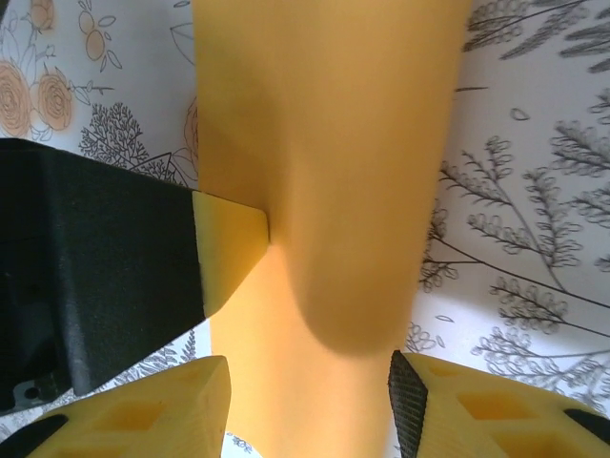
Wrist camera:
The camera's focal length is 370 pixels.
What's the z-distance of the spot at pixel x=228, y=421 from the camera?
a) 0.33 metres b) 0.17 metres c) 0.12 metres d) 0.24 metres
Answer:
b
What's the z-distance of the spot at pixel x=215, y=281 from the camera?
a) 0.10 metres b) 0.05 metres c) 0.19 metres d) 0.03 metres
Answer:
a
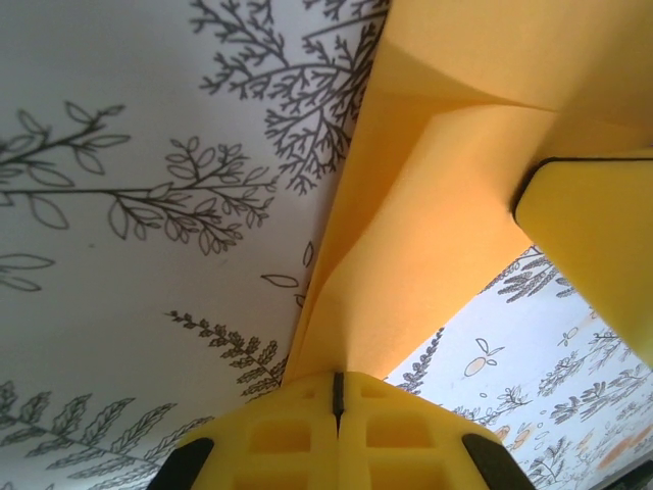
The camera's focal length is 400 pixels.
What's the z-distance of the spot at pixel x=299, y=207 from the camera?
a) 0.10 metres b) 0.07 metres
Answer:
b
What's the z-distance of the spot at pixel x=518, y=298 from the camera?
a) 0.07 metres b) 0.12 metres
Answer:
b
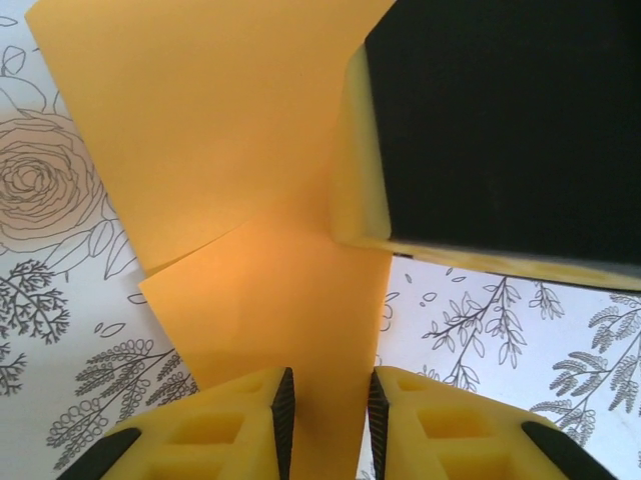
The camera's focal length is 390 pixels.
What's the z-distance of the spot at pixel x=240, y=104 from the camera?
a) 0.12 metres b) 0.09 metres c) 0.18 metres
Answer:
a
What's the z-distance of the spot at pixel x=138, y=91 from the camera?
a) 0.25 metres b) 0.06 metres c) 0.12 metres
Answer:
c
